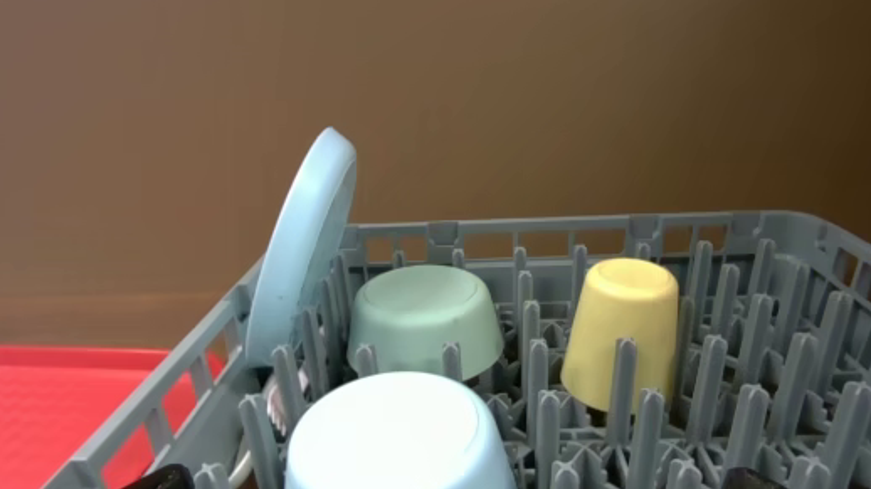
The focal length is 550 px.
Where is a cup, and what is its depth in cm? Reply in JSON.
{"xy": [626, 310], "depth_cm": 33.2}
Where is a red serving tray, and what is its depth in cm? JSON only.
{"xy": [21, 400], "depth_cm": 45.6}
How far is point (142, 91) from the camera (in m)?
0.567
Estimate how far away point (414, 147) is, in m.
0.584
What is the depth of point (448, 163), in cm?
59.1
